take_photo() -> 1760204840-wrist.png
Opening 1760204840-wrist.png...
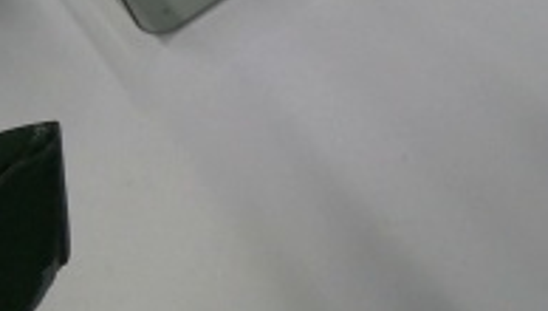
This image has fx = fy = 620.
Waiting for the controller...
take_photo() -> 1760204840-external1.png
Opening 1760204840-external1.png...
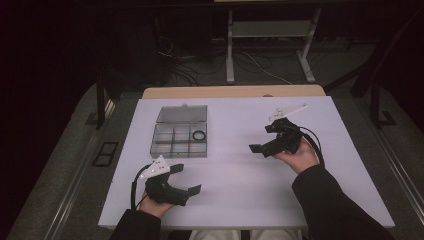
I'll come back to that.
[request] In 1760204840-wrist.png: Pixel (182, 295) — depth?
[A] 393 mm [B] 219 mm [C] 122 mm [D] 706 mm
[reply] B
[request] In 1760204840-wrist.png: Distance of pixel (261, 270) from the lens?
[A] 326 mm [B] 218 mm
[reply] B
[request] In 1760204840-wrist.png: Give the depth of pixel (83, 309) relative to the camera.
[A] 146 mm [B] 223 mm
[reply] B
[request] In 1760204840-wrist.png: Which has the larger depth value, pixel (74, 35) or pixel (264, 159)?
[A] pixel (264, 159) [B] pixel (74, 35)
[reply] B
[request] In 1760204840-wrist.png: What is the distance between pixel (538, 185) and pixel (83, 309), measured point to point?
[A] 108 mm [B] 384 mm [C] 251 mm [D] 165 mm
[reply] D
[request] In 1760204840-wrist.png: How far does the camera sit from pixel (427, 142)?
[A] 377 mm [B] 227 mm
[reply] B
